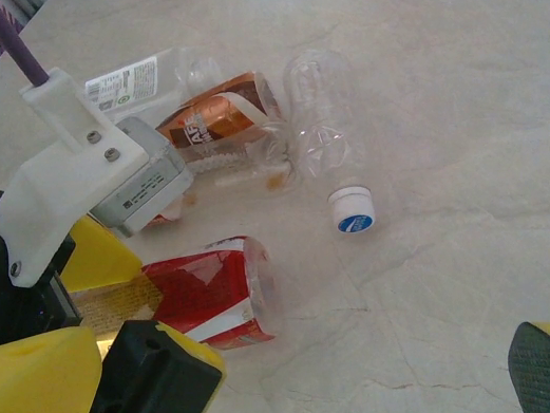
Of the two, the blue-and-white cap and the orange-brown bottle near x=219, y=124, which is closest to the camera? the blue-and-white cap
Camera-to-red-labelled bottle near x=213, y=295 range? around 259 mm
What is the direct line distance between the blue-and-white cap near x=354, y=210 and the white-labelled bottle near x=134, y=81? around 276 mm
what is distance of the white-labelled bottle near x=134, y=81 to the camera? around 421 mm
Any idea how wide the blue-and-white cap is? around 29 mm
